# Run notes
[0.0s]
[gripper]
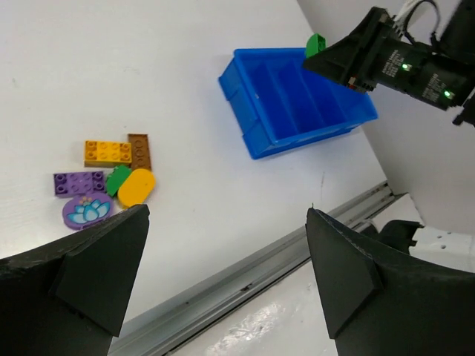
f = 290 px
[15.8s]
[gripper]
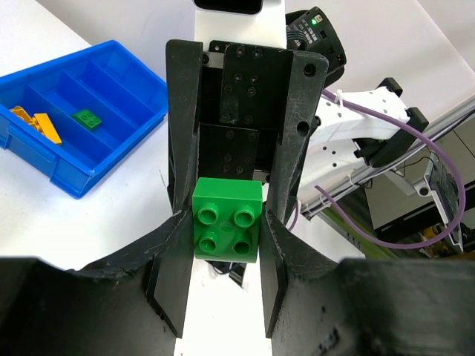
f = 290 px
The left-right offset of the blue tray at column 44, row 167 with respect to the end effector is 11.9 inches left.
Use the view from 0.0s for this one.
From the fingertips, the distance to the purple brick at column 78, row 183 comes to 12.9 inches.
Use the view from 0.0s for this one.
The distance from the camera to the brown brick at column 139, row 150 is 18.4 inches.
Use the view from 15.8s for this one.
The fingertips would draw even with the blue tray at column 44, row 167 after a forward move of 8.8 inches.
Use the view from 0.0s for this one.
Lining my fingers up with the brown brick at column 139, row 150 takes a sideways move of 6.0 inches left.
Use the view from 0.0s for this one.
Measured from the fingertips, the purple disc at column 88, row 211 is 12.0 inches away.
